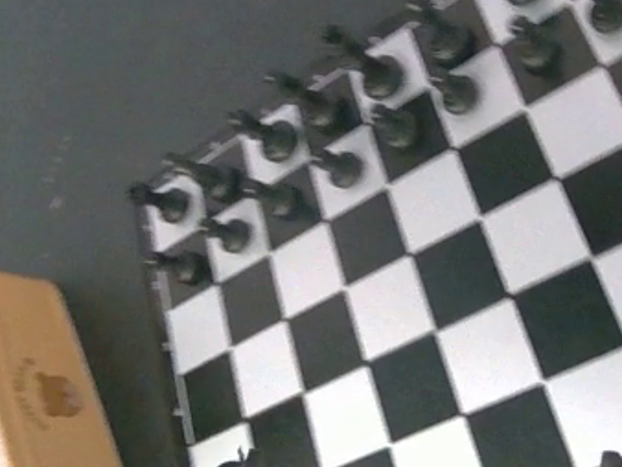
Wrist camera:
Operator: Identify the one closer to the camera: the spot at pixel (69, 46) or the small dark emblem located at (52, 396).
Robot: small dark emblem located at (52, 396)
Operator: Please tell me whether the spot at pixel (41, 421) or the spot at pixel (94, 254) is farther from the camera.
Robot: spot at pixel (94, 254)
Operator: Given the spot at pixel (57, 10) and the spot at pixel (571, 247), return the one closer to the camera.
Robot: spot at pixel (571, 247)
Operator: For the spot at pixel (144, 223) and the spot at pixel (426, 405), which is farther from the camera?
Robot: spot at pixel (144, 223)
Operator: Measure the spot at pixel (571, 247) to the small dark emblem located at (52, 396), straight line. (Unit: m) Just the number.
Robot: 0.260
